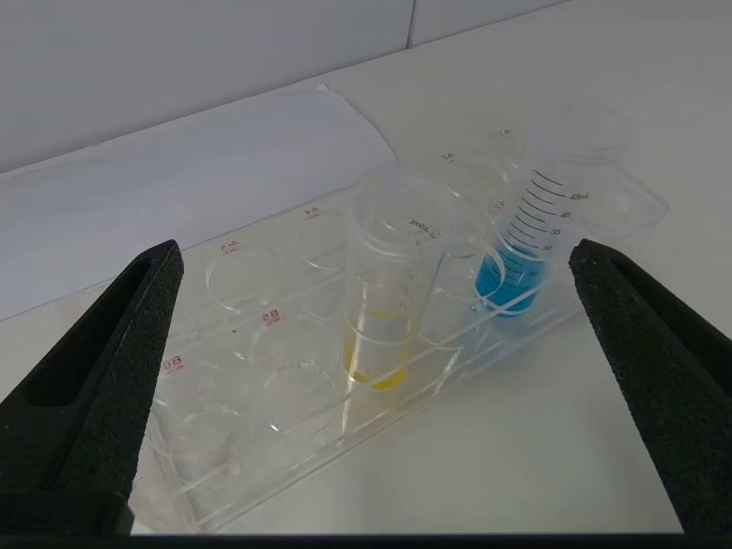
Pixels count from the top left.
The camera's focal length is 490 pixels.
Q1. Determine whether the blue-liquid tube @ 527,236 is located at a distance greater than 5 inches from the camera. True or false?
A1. true

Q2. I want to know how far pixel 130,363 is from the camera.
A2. about 85 millimeters

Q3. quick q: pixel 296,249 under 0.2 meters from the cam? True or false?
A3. false

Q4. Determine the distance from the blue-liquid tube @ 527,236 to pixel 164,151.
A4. about 242 millimeters

